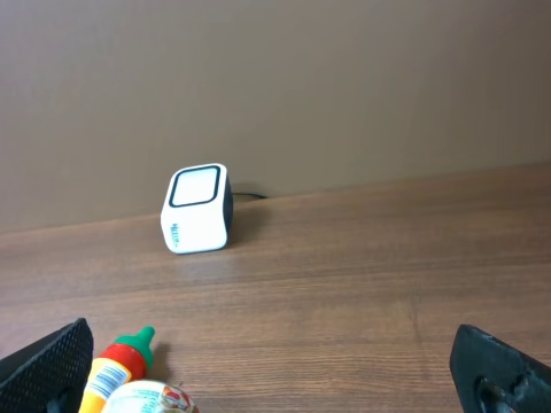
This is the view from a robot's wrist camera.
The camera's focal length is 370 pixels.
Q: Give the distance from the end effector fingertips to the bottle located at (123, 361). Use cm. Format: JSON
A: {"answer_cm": 26.6}
